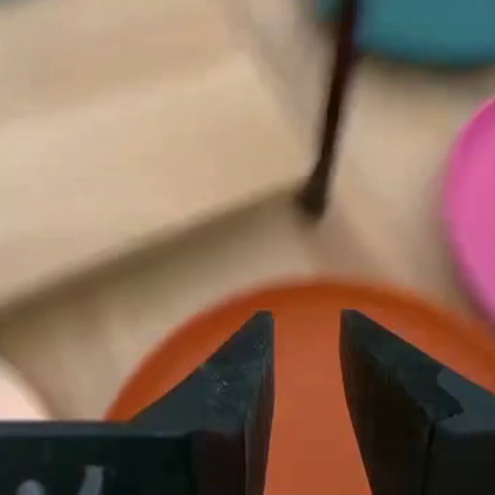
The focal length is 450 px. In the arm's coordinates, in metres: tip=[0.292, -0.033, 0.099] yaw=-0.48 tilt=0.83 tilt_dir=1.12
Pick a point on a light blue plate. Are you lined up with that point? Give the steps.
Light blue plate: at (429, 32)
Spot straight below the gripper: (301, 394)
Offset right in the picture ≈ 0.095 m
Offset up in the picture ≈ 0.233 m
Picture right, in the arm's axes = (cos(yaw), sin(yaw)) = (cos(-0.48), sin(-0.48)) = (0.887, -0.462)
Picture up, in the arm's axes = (-sin(yaw), cos(yaw)) = (0.462, 0.887)
Move = offset right × picture right + offset up × picture up = 0.095 × (0.887, -0.462) + 0.233 × (0.462, 0.887) = (0.192, 0.163) m
Target = tip + move = (0.292, -0.033) + (0.192, 0.163) = (0.484, 0.130) m
Length of the move = √(0.192² + 0.163²) = 0.252 m
Lined up (within 0.02 m)? 0.252 ≥ 0.02, so no
